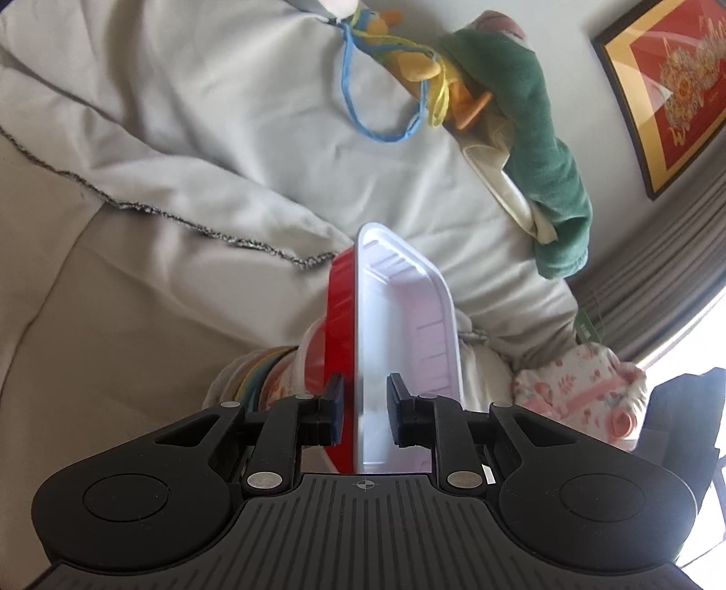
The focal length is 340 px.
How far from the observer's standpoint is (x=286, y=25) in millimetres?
320

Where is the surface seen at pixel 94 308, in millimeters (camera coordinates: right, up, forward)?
(-231, -8, 224)

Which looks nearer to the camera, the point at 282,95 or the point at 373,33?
the point at 282,95

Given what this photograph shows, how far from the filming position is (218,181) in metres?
0.391

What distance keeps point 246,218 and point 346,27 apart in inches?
12.04

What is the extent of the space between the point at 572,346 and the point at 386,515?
40.20 inches

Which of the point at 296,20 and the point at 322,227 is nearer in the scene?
the point at 296,20

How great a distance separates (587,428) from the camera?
2.193ft

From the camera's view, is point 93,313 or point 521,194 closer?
point 93,313

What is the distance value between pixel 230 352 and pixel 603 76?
1053mm

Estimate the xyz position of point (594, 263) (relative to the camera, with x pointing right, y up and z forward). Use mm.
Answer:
(923, 144, 1122)

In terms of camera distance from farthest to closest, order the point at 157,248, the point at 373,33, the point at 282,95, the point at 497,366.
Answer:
the point at 497,366
the point at 373,33
the point at 282,95
the point at 157,248

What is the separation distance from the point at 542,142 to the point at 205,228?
0.515 meters

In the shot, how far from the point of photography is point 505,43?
0.376m

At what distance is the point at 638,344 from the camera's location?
0.881 meters

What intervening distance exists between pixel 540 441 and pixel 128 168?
44.5 centimetres

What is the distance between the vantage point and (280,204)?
18.50 inches

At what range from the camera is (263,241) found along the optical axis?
422 millimetres

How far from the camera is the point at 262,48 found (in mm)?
330

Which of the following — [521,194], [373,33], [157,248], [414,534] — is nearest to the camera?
[414,534]

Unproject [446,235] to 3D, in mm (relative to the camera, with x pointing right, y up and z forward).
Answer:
(152, 117, 606)

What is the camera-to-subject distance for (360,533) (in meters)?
0.047

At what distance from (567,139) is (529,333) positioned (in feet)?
1.850
